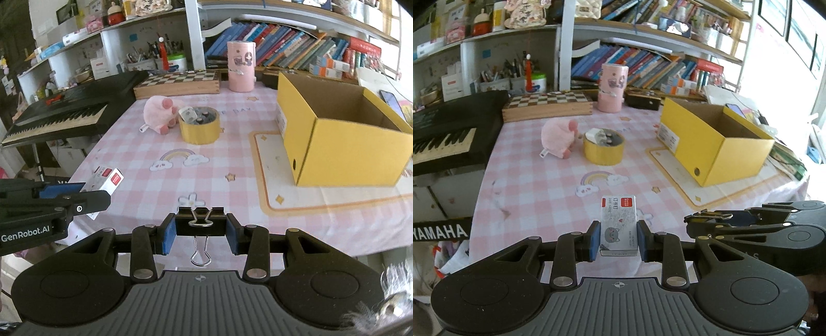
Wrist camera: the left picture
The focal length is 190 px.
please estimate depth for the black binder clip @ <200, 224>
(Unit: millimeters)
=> Approximately 125 mm.
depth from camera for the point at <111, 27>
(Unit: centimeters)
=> Approximately 58.6 cm.
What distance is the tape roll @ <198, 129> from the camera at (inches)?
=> Approximately 13.8 in.
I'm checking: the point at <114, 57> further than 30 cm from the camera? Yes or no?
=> Yes.
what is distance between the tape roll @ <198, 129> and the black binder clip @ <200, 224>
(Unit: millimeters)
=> Approximately 253 mm.
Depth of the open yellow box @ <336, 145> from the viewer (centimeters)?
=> Approximately 20.6 cm.
